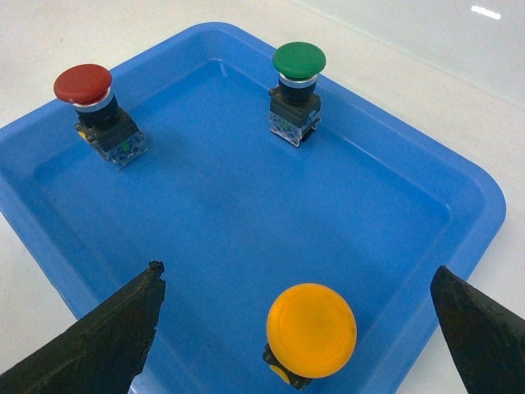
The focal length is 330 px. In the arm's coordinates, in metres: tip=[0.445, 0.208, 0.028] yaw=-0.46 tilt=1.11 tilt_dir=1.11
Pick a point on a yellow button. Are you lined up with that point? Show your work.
Yellow button: at (311, 331)
Spot straight below the gripper: (287, 316)
Error right in the picture ≈ 0.010 m
Error up in the picture ≈ -0.006 m
Picture right, in the arm's axes = (cos(yaw), sin(yaw)) = (cos(-0.46), sin(-0.46)) = (0.896, -0.444)
Picture up, in the arm's axes = (-sin(yaw), cos(yaw)) = (0.444, 0.896)
Move = error right · picture right + error up · picture up = 0.010 · (0.896, -0.444) + (-0.006) · (0.444, 0.896) = (0.006, -0.010) m
Target = tip + move = (0.445, 0.208) + (0.006, -0.010) = (0.451, 0.198) m
Length of the move = √(0.006² + (-0.010)²) = 0.012 m
Lined up (within 0.02 m)? 0.012 < 0.02, so yes
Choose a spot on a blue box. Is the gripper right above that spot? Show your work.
Blue box: at (459, 176)
Spot straight below the gripper: (287, 316)
Error right in the picture ≈ 0.130 m
Error up in the picture ≈ 0.111 m
Picture right, in the arm's axes = (cos(yaw), sin(yaw)) = (cos(-0.46), sin(-0.46)) = (0.896, -0.444)
Picture up, in the arm's axes = (-sin(yaw), cos(yaw)) = (0.444, 0.896)
Move = error right · picture right + error up · picture up = 0.130 · (0.896, -0.444) + 0.111 · (0.444, 0.896) = (0.166, 0.042) m
Target = tip + move = (0.445, 0.208) + (0.166, 0.042) = (0.611, 0.250) m
Length of the move = √(0.166² + 0.042²) = 0.171 m
Lined up (within 0.02 m)? 0.171 ≥ 0.02, so no
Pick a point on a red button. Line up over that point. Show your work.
Red button: at (83, 84)
Spot straight below the gripper: (287, 316)
Error right in the picture ≈ -0.134 m
Error up in the picture ≈ 0.148 m
Picture right, in the arm's axes = (cos(yaw), sin(yaw)) = (cos(-0.46), sin(-0.46)) = (0.896, -0.444)
Picture up, in the arm's axes = (-sin(yaw), cos(yaw)) = (0.444, 0.896)
Move = error right · picture right + error up · picture up = -0.134 · (0.896, -0.444) + 0.148 · (0.444, 0.896) = (-0.054, 0.192) m
Target = tip + move = (0.445, 0.208) + (-0.054, 0.192) = (0.391, 0.400) m
Length of the move = √((-0.054)² + 0.192²) = 0.199 m
Lined up before moving (within 0.02 m)? 0.199 ≥ 0.02, so no
